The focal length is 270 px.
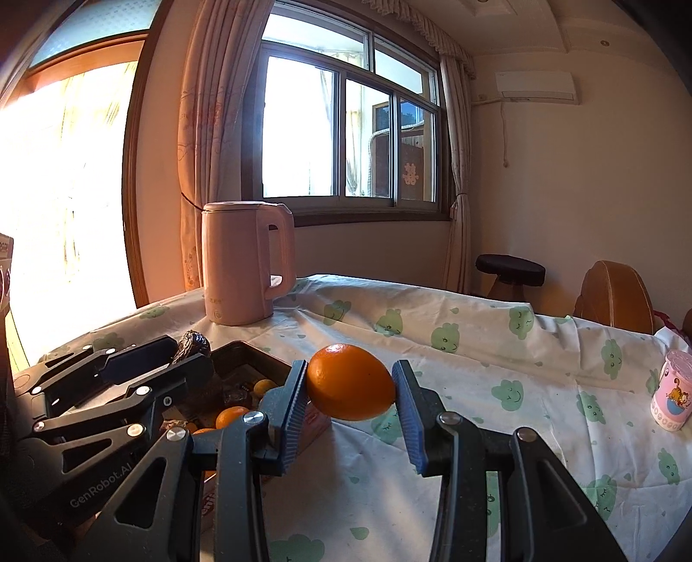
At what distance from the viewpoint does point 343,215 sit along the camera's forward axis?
1.456 meters

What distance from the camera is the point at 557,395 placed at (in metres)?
0.246

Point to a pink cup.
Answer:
(673, 391)

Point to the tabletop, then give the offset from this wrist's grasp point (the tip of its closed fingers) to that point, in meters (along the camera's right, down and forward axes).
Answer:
(498, 368), offset (0.204, 0.060, 0.186)

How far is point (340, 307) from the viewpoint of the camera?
1.488 feet

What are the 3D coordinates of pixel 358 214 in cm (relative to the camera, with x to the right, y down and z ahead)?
(5.6, -49.4, 152.5)

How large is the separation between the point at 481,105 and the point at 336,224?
2048 millimetres

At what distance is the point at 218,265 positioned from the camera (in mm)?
415

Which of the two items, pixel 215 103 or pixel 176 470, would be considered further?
pixel 215 103

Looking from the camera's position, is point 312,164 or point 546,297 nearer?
point 312,164

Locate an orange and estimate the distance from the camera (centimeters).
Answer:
(351, 381), 10.1 centimeters

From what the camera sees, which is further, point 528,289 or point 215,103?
point 528,289

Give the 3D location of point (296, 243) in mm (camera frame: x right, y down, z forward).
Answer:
(-267, -276, 1314)

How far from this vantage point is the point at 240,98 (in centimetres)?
80.8

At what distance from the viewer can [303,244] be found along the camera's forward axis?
1340mm

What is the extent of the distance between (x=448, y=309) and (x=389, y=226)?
56.14 inches

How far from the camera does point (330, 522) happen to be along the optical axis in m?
0.141

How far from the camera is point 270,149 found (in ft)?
3.800

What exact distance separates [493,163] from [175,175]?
2.489 metres

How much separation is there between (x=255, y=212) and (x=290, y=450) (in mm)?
406
